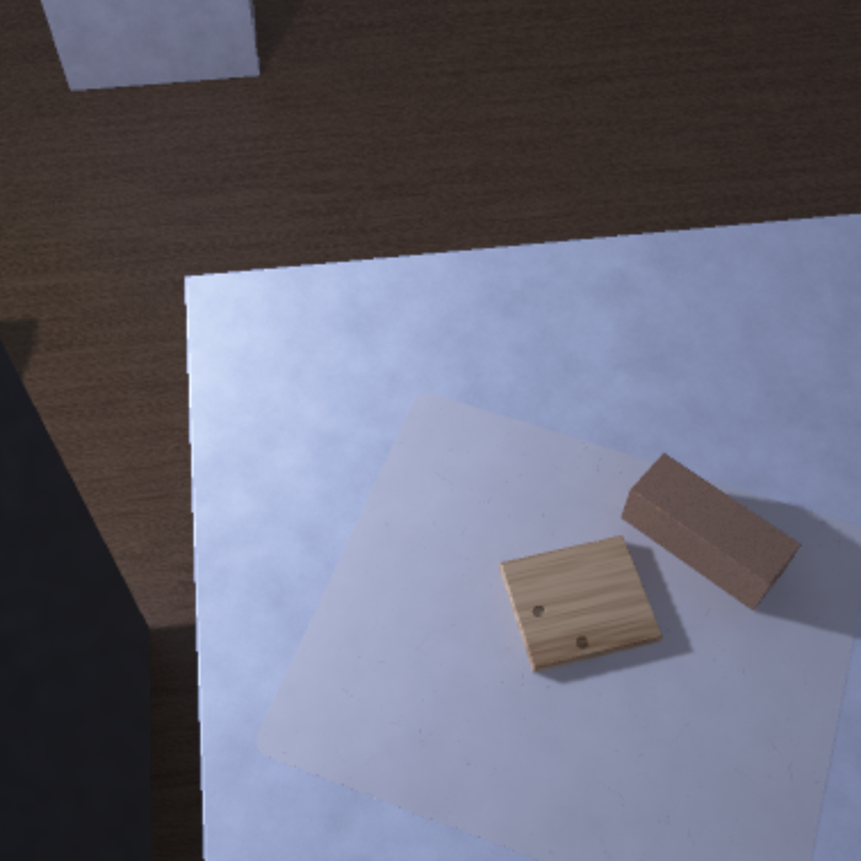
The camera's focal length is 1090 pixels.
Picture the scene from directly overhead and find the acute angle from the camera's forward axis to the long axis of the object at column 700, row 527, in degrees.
50
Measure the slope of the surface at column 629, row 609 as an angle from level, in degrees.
0
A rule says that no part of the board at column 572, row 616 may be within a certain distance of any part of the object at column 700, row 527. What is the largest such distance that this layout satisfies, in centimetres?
1.8
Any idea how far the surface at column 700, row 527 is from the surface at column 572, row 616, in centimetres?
12.4
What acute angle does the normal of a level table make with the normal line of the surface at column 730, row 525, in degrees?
0
